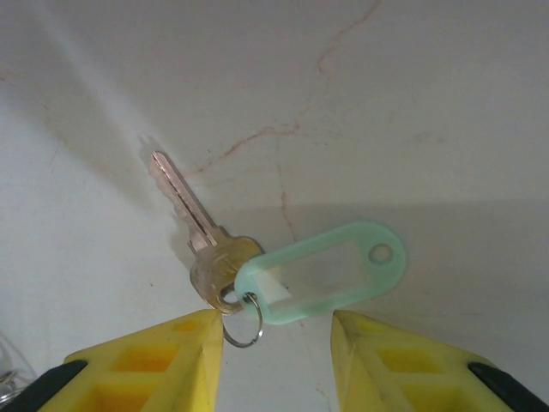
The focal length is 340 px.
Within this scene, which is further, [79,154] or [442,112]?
[79,154]

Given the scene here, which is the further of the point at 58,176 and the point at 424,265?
the point at 58,176

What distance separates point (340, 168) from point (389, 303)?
40 millimetres

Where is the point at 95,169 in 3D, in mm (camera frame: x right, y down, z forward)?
(-56, -11, 106)

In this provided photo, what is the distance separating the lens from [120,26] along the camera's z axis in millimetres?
91

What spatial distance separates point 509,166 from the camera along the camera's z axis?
0.253 ft

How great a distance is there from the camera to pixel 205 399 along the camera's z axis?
7.6 cm

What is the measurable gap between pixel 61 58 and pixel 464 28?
4.20 inches

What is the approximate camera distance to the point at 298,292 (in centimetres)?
9.9

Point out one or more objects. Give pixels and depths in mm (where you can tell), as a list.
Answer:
- mint-green tag [327, 271]: 96 mm
- keys [206, 244]: 102 mm
- small split ring [244, 329]

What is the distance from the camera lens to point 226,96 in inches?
3.50

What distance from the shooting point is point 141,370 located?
0.241ft

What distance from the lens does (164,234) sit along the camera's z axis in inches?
4.17

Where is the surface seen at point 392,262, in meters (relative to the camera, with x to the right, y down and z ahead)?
(0.032, 0.015, 0.090)

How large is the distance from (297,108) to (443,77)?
0.034 m

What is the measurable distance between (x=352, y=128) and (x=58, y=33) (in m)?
0.088

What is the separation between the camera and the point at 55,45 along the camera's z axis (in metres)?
0.097
